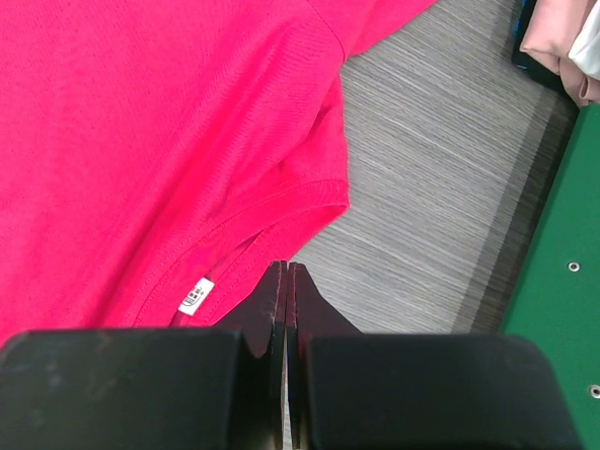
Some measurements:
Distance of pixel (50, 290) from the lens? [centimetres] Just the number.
24
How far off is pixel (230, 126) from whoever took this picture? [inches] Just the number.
10
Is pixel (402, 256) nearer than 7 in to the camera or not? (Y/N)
N.
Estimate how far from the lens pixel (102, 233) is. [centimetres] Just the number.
25
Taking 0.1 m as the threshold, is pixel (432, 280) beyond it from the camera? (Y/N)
Y.
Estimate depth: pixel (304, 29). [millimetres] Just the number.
255
